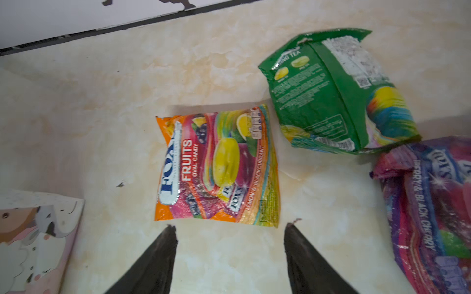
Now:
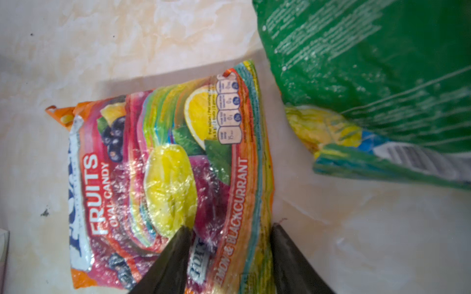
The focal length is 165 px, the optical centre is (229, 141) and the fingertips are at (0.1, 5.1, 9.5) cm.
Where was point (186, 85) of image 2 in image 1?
[236, 112]
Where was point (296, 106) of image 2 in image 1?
[285, 125]
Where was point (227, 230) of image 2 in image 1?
[254, 178]
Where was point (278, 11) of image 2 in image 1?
[278, 86]
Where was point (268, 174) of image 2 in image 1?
[273, 155]
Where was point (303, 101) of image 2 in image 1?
[288, 123]
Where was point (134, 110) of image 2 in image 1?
[211, 121]
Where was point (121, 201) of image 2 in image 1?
[201, 162]
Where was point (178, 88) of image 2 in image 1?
[232, 113]
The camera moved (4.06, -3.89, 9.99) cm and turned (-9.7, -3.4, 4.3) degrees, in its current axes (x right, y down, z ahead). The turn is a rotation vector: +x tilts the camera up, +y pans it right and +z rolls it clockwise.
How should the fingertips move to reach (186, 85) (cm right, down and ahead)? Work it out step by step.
Match in image 1: (236, 112)
Lens distortion: small
Without the rotation = (236, 112) rotated by (9.7, 3.4, -4.3) degrees = (243, 81)
Disparity in x = 243 - 186 = 57 px
Pixels from centre = 243 - 229 = 14 px
Depth = (focal length · move right - pixels from centre · move ahead) / disparity = (165 · 4.06 - 14 · 9.99) / 57 = (669.9 - 139.86) / 57 = 530.04 / 57 = 9.3 cm
Right of the camera ≈ -2.4 cm
Down from the camera ≈ -2.9 cm
From the fingertips = (right, down, depth) - fingertips = (-2.4, -2.9, 9.3) - (0.1, 5.1, 9.5) = (-2.5, -8.0, -0.2) cm
Would closing now pinch that exact spot? no
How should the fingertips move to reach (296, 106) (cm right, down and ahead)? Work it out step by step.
Match in image 1: (285, 125)
Lens distortion: small
Without the rotation = (285, 125) rotated by (9.7, 3.4, -4.3) degrees = (296, 91)
Disparity in y = 91 - 106 = -15 px
Pixels from centre = 91 - 141 = -50 px
Depth = (focal length · move down - pixels from centre · move ahead) / disparity = (165 · (-3.89) - (-50) · 9.99) / (-15) = (-641.85 - (-499.5)) / (-15) = -142.35 / (-15) = 9.5 cm
Right of the camera = (x - centre x) · depth / focal length = (296 - 229) · 9.5 / 165 = 3.9 cm
Down from the camera = (y - centre y) · depth / focal length = (106 - 141) · 9.5 / 165 = -2.0 cm
From the fingertips = (right, down, depth) - fingertips = (3.9, -2.0, 9.5) - (0.1, 5.1, 9.5) = (3.8, -7.1, 0.0) cm
Would closing now pinch that exact spot? no
